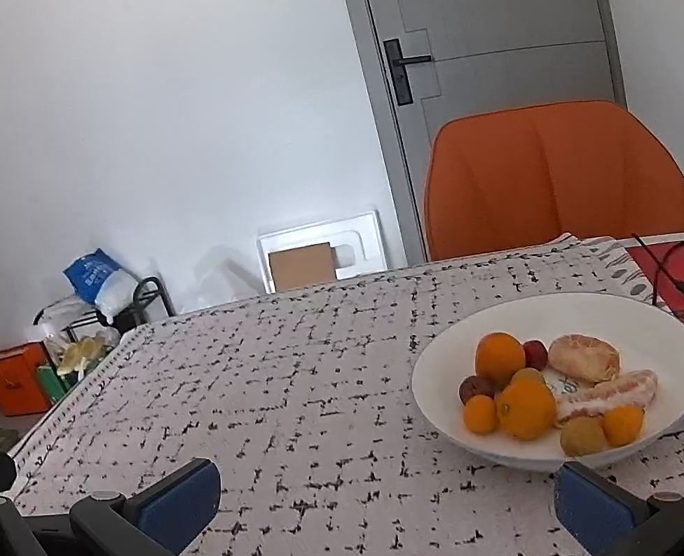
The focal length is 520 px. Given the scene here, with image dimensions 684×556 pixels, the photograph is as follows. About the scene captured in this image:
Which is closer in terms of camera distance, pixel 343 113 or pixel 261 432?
pixel 261 432

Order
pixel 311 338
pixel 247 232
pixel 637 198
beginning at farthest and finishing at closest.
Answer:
1. pixel 247 232
2. pixel 637 198
3. pixel 311 338

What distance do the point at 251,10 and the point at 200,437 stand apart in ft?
5.505

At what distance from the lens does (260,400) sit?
0.450m

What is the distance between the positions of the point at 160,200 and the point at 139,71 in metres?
0.525

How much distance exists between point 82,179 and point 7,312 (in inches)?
34.58

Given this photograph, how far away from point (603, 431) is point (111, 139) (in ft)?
6.826

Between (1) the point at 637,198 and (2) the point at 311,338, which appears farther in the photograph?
(1) the point at 637,198

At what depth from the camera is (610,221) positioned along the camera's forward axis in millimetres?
828

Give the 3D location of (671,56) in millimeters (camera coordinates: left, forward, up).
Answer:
(-876, 1140, 643)

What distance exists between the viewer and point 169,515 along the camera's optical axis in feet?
0.327

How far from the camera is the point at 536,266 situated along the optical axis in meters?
0.563

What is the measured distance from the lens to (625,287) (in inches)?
18.14

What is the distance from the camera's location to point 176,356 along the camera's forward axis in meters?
0.602

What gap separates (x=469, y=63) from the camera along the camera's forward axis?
1.634 meters

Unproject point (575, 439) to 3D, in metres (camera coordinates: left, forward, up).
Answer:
(-0.134, 0.270, -0.091)

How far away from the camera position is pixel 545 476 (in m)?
0.281

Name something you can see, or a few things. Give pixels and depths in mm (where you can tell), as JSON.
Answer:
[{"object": "white plate", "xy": [650, 325], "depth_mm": 339}, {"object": "black cable", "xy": [682, 287]}]
